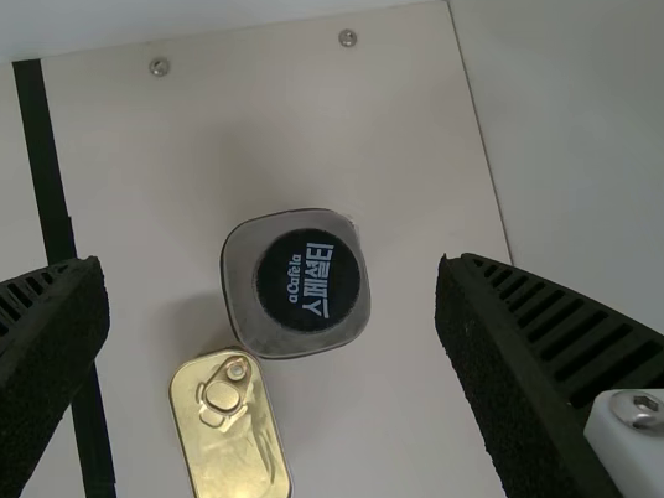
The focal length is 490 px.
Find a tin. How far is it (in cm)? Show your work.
Position in the image: (229, 444)
Edges: (183, 452), (276, 429)
Size in pixels = √((276 - 183)² + (452 - 429)²) = 96 px
Actual size ≈ 5.4 cm
Distance = focal length × actual size / size in pixels = 490 × 5.4 / 96 = 27.6 cm
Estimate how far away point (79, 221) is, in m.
0.327
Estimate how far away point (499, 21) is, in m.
0.318
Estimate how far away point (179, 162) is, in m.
0.338
